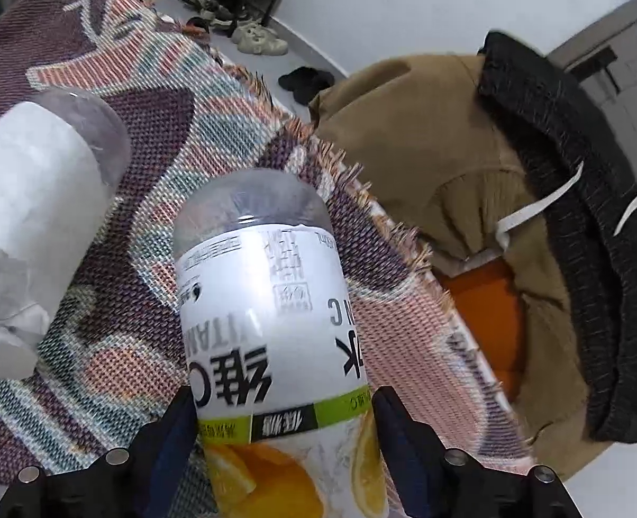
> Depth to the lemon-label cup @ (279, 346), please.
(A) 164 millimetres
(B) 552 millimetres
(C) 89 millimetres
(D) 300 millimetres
C
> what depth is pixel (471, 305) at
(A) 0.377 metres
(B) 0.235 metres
A
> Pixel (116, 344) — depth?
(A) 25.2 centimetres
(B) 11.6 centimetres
B
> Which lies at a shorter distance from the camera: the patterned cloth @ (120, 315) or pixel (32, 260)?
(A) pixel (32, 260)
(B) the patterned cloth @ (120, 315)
A
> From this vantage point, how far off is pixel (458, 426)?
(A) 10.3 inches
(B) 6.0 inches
B
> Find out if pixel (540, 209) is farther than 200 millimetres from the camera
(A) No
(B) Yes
B
